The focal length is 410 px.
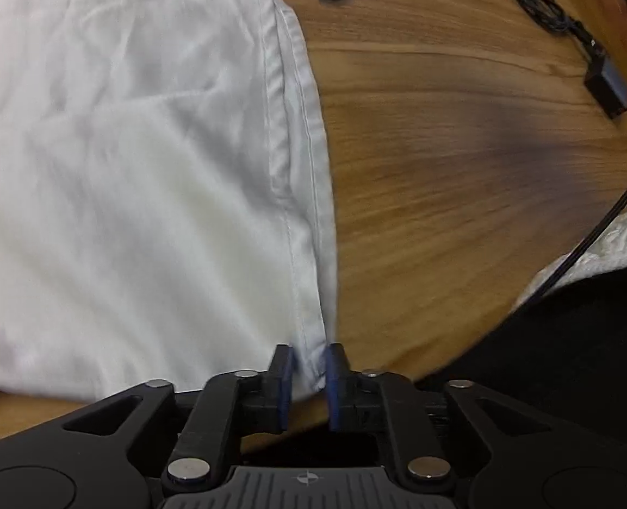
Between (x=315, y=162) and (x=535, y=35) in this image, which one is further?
(x=535, y=35)

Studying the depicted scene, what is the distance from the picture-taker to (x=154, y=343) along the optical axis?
6.46 inches

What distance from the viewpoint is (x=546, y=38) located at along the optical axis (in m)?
0.346

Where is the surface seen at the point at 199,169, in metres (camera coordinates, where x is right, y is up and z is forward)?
(-0.055, 0.041, 0.188)

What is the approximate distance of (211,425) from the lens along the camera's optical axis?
75 mm

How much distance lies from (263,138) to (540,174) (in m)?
0.215

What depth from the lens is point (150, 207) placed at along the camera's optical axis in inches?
6.96

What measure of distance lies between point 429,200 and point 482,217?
42 mm

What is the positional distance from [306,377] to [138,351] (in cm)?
7.5

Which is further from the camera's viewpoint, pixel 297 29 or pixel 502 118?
pixel 502 118

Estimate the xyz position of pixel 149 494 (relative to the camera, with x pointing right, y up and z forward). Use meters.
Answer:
(-0.026, -0.038, 0.052)

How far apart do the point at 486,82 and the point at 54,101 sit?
0.973 feet

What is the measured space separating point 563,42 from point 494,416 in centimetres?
46.9

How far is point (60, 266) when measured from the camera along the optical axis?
15.7 cm

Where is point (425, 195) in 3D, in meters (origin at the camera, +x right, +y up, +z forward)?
(0.066, 0.035, 0.232)

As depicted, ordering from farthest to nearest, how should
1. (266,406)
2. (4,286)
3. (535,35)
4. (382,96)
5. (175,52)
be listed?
1. (535,35)
2. (382,96)
3. (175,52)
4. (4,286)
5. (266,406)

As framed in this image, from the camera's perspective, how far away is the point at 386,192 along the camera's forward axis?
223 millimetres

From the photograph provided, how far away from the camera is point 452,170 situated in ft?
0.799

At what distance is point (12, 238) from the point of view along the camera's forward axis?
0.150 metres

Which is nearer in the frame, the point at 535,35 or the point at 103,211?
the point at 103,211

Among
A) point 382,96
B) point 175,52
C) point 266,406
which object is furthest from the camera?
point 382,96

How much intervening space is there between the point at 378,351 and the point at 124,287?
4.96 inches

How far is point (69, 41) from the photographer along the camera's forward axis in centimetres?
17.6
